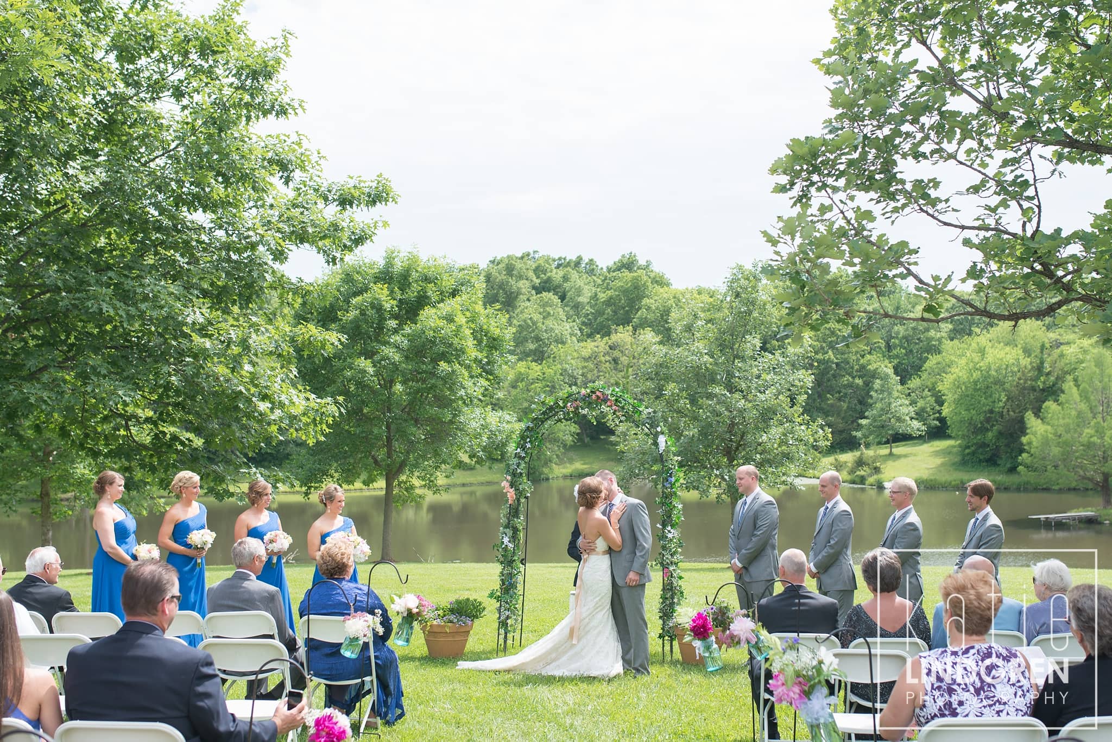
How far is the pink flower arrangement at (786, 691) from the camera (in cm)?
362.9
